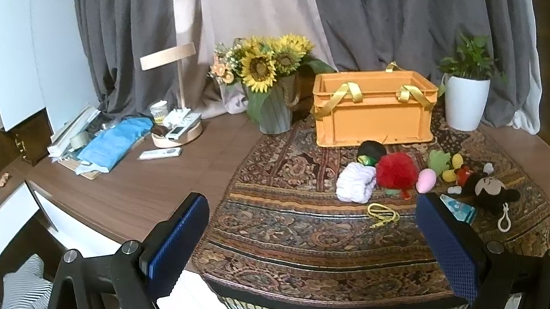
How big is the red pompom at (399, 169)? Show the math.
True size ≈ 7.0 cm
Opposite edges: (389, 189), (407, 154)
Apparent size = √((407 - 389)² + (189 - 154)²) = 39 px
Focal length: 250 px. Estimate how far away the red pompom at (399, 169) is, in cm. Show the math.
Distance from the camera = focal length · true size / apparent size = 250 · 7.0 / 39 = 44.9 cm
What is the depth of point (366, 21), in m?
0.693
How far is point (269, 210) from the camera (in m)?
0.428
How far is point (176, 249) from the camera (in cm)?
7.2
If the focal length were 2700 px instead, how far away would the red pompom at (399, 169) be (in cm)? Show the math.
Distance from the camera = focal length · true size / apparent size = 2700 · 7.0 / 39 = 484.6 cm
